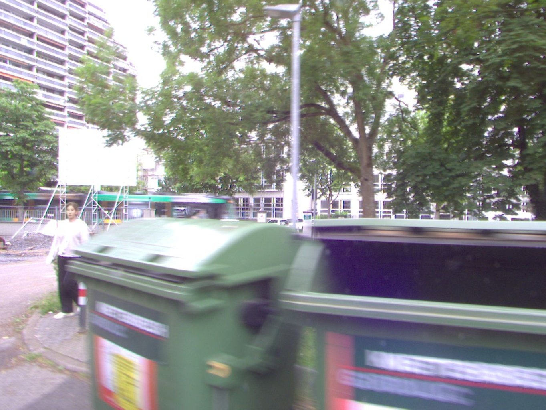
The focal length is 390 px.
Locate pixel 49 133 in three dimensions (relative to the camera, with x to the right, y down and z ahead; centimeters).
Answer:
(-1675, -513, 3186)

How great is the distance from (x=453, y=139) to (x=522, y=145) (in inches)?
129

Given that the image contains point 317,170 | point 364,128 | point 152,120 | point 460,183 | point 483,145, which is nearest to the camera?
point 152,120

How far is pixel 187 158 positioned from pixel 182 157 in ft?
1.37

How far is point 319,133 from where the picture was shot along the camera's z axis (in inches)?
565

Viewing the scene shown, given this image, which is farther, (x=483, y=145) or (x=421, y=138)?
(x=421, y=138)

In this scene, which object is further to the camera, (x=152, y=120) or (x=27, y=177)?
(x=27, y=177)

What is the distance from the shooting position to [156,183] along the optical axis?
64046 millimetres

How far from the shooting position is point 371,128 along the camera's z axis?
1171cm

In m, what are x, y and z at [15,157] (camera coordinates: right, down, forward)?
(-18.71, -3.36, 31.19)

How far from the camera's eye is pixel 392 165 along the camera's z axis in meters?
18.4

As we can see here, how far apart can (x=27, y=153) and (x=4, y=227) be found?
5563mm

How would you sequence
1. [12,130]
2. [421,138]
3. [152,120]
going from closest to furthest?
[152,120], [421,138], [12,130]

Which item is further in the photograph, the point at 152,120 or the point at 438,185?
the point at 438,185

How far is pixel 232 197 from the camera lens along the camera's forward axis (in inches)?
2015

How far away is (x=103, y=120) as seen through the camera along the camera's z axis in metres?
9.17

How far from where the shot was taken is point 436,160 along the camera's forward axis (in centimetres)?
1519

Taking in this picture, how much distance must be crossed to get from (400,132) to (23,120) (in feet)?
93.1

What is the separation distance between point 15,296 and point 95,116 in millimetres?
4052

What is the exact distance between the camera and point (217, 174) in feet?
57.0

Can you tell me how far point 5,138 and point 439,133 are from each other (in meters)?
29.4

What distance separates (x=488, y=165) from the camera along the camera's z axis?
13564mm

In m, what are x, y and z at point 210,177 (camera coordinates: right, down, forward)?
(-2.69, -1.16, 17.74)
